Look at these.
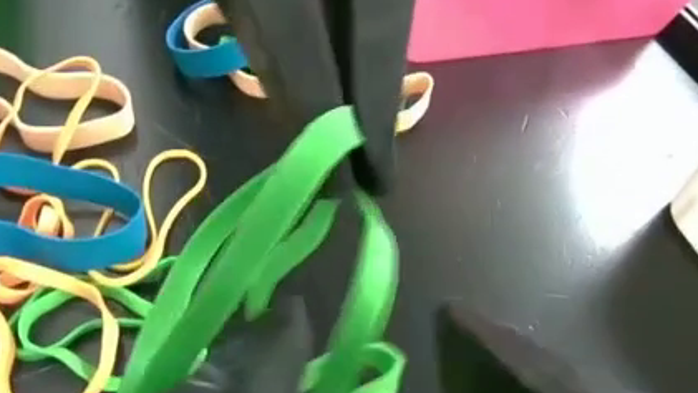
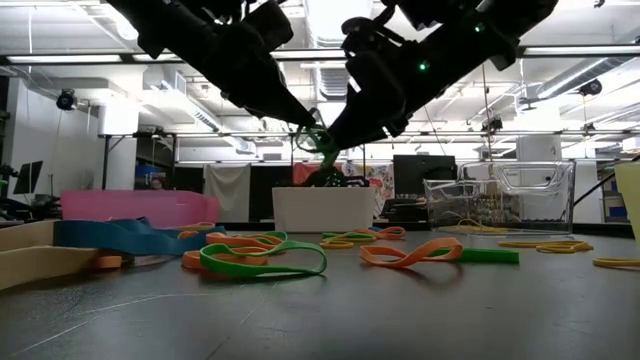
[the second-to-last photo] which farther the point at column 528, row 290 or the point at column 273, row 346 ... The point at column 528, row 290
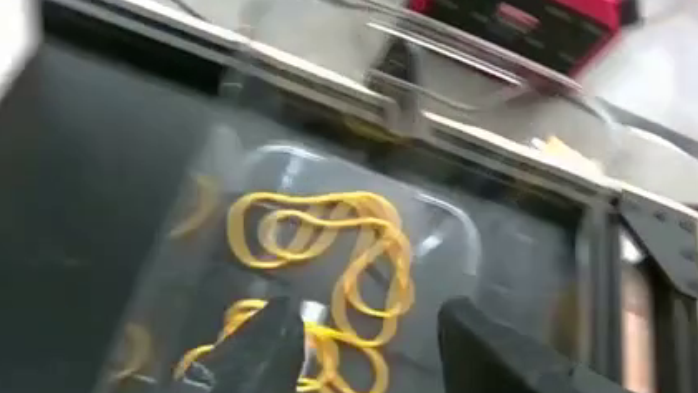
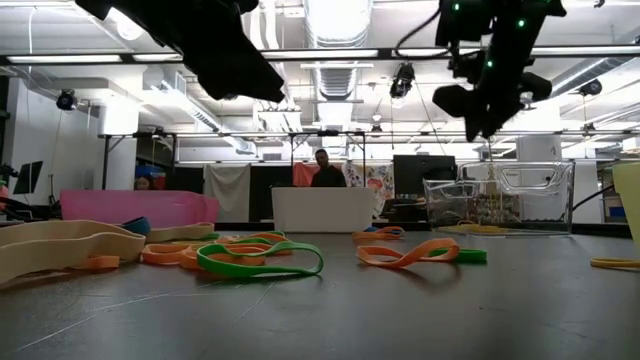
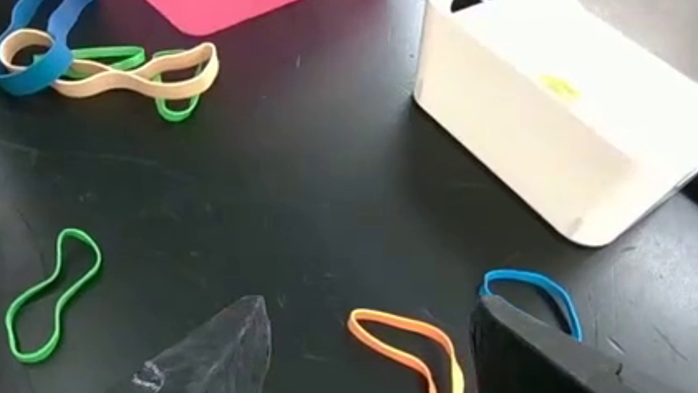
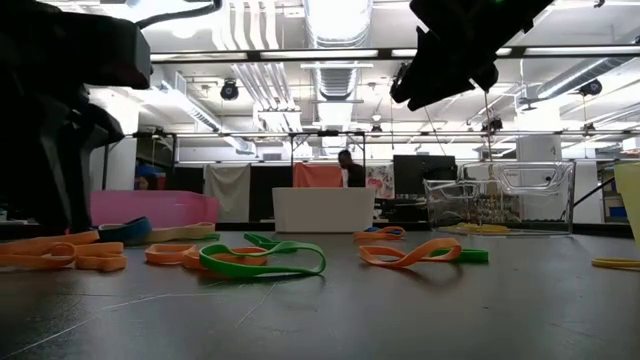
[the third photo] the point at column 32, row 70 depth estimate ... 29.1 centimetres
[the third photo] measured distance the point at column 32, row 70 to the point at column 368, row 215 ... 20.0 centimetres
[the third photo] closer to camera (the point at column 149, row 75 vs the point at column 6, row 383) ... The point at column 6, row 383
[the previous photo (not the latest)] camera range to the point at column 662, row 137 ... 38.5 centimetres
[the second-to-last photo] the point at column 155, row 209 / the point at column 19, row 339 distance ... 10.0 centimetres
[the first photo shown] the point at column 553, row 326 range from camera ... 24.2 centimetres
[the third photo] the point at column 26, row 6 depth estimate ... 27.4 centimetres
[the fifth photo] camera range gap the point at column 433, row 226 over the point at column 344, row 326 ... 5.3 centimetres
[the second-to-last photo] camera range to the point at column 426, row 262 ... 31.9 centimetres
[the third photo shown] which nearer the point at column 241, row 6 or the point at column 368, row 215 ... The point at column 368, row 215
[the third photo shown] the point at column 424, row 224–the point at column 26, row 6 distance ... 24.0 centimetres
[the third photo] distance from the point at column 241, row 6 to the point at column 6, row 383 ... 140.7 centimetres
